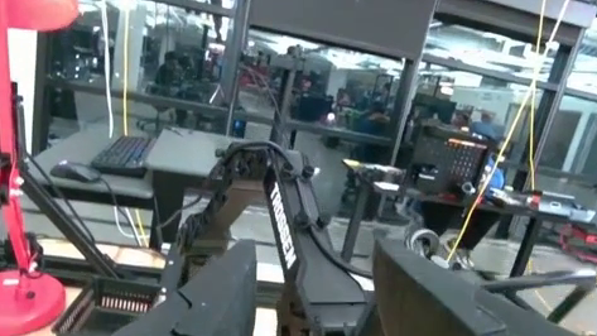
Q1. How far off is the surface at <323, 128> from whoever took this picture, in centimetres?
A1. 426.2 centimetres, roughly.

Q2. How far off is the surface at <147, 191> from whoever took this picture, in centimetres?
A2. Roughly 112.3 centimetres from the viewpoint.

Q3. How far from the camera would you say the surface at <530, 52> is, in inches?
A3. Close to 168.0 inches.

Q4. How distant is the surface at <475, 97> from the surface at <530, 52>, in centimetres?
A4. Straight line: 66.3 centimetres.

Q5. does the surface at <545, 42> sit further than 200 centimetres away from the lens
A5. Yes.

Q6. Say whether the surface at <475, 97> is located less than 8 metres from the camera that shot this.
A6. Yes.

